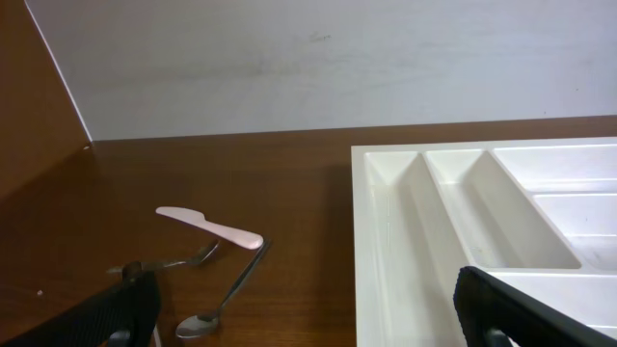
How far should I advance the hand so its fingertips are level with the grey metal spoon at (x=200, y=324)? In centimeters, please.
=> 11 centimeters along the approach axis.
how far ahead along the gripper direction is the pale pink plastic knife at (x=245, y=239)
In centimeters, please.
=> Looks like 22 centimeters.
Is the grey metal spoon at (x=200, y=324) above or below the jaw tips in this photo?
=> The grey metal spoon at (x=200, y=324) appears below the jaw tips in the photo.
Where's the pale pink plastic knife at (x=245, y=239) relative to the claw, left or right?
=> Left, judging by the image.
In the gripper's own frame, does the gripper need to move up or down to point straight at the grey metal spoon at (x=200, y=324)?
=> You'd move down.
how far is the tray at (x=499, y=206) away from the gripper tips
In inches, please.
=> About 13 inches from the tray at (x=499, y=206).
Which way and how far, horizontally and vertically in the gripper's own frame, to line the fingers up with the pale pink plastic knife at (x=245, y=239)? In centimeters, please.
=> Move 7 centimeters left and 15 centimeters down.
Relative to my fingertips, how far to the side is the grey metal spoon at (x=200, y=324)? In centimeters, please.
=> Looks like 9 centimeters left.
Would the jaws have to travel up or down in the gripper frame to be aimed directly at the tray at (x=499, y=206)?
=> You'd move down.
